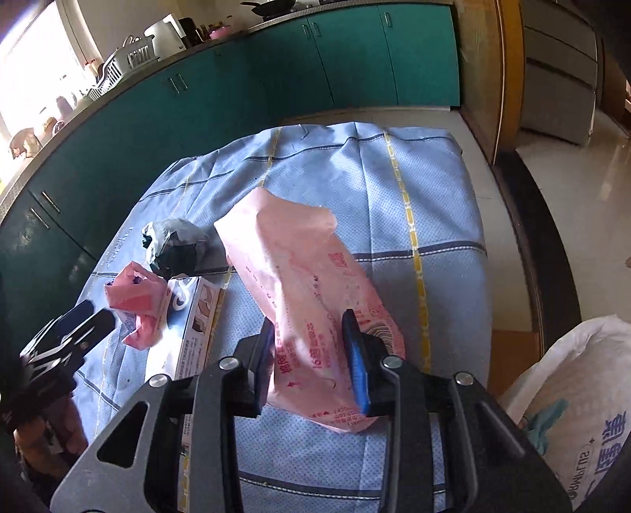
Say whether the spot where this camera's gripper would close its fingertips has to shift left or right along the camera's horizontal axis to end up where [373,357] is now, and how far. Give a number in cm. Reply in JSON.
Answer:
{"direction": "right", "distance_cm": 2.2}

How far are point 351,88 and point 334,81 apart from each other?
11.7 cm

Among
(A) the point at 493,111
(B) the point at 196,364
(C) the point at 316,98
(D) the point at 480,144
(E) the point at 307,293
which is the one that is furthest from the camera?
(C) the point at 316,98

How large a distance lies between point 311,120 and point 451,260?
5.264ft

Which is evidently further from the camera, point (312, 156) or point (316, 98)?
point (316, 98)

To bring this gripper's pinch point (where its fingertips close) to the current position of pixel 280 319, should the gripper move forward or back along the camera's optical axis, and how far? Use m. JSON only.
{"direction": "back", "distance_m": 0.034}

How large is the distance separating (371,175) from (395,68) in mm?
1412

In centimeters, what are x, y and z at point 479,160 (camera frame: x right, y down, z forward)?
(78.8, -44.9, 88.1)

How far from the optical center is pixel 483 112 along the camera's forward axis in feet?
2.648

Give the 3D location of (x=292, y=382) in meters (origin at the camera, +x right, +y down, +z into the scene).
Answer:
(-0.008, 0.053, 0.092)

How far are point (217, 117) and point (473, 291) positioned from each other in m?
1.274

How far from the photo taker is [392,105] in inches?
50.96

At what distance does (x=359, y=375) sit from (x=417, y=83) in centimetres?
163.5

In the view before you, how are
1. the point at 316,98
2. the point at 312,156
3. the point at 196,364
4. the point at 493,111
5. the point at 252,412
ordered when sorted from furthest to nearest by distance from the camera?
1. the point at 316,98
2. the point at 493,111
3. the point at 312,156
4. the point at 196,364
5. the point at 252,412

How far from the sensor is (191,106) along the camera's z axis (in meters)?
0.846

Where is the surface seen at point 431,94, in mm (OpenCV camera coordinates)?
(750, -1015, 1147)

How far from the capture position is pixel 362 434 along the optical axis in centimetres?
11.0

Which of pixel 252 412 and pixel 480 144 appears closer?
pixel 252 412

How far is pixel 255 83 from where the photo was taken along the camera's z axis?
4.074 feet

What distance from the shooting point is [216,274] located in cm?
21.3

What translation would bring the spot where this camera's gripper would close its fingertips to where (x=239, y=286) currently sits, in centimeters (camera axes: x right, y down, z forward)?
(-6.2, -1.1, 6.7)

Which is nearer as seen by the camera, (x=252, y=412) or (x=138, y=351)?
(x=252, y=412)

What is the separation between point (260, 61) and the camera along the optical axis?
118.6cm

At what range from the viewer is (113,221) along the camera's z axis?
0.605 metres

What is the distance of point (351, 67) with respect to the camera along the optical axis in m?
1.140

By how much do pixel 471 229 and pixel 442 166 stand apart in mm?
85

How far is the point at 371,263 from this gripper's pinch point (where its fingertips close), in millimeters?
69
